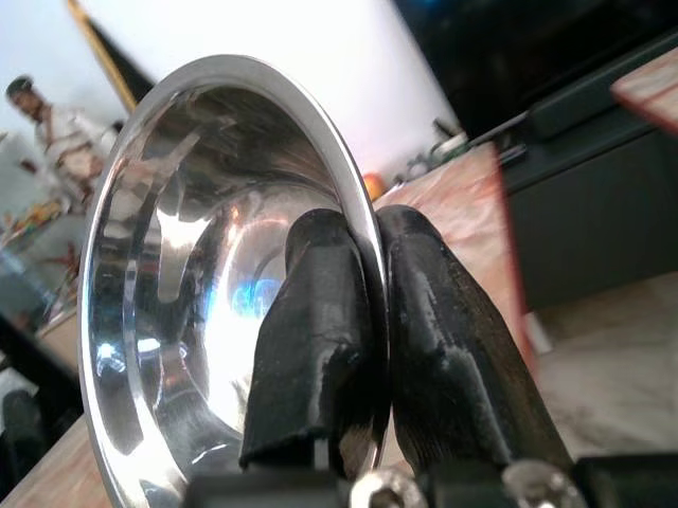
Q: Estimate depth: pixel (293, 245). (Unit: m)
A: 0.078 metres
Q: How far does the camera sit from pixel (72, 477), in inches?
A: 26.8 inches
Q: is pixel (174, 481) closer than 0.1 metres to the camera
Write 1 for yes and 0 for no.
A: 0
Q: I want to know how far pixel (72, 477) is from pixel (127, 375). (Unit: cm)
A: 69.4 centimetres
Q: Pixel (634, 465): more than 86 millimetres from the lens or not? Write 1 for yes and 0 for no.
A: 0
